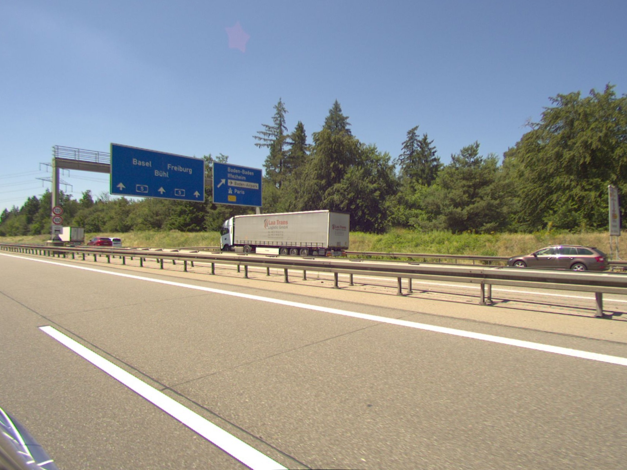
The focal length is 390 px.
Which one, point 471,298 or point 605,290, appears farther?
point 471,298

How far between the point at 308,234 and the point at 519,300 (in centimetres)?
2502

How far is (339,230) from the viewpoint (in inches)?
1197

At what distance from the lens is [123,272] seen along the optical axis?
650 inches

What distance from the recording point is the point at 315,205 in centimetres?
6014

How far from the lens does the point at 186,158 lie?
40.7 meters

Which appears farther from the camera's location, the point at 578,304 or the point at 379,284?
the point at 379,284

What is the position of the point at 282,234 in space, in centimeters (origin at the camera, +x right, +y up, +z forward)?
(-274, 7, 3533)

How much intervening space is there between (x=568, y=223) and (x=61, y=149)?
1736 inches

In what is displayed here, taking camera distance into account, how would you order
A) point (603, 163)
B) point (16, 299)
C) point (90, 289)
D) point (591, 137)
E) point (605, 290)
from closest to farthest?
point (605, 290) < point (16, 299) < point (90, 289) < point (591, 137) < point (603, 163)

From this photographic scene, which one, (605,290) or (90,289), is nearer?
(605,290)

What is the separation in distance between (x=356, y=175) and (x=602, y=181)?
2860 centimetres

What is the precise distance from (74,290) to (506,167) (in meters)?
47.2

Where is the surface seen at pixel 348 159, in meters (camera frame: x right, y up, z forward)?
(5.51, 11.52, 61.03)

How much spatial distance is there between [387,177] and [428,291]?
175 ft

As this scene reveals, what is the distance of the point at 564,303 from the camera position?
809 cm

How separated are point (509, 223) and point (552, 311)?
34.4 meters

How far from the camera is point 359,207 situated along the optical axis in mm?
57265

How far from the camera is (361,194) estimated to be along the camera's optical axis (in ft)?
185

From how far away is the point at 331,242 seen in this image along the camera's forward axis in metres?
31.0

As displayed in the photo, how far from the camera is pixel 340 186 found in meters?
57.7

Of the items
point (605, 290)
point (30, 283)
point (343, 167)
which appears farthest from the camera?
point (343, 167)

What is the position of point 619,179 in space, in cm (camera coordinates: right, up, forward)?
(2697, 471, 3368)
